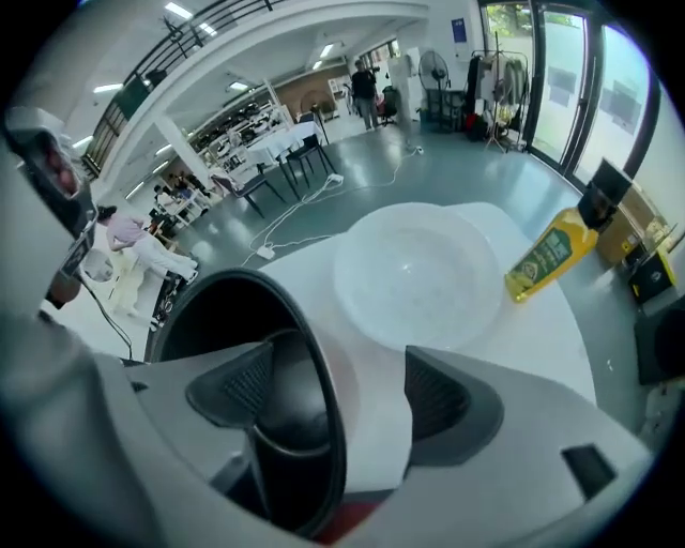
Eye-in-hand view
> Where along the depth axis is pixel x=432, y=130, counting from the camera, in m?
2.311 m
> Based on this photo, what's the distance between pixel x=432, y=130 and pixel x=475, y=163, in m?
1.619 m
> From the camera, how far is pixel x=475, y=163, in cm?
147.3 cm
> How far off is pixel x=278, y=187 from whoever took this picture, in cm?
228.0 cm
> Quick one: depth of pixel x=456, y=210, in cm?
27.1 cm
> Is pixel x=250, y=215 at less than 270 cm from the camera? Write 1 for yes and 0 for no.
1
